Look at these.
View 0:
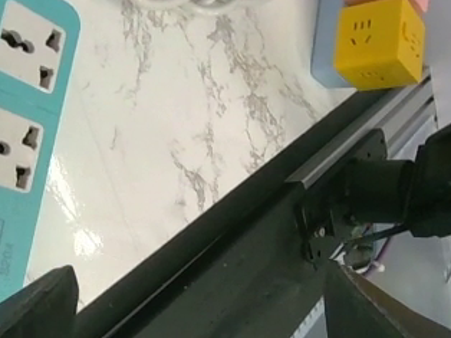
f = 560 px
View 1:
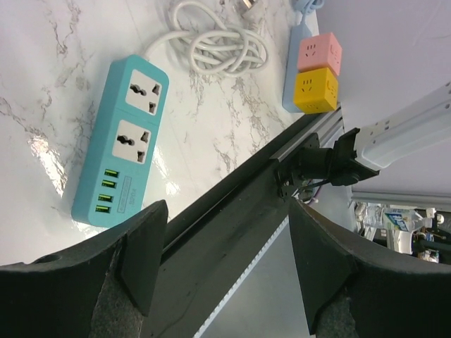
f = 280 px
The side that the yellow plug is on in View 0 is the right.
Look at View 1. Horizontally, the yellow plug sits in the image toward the right.
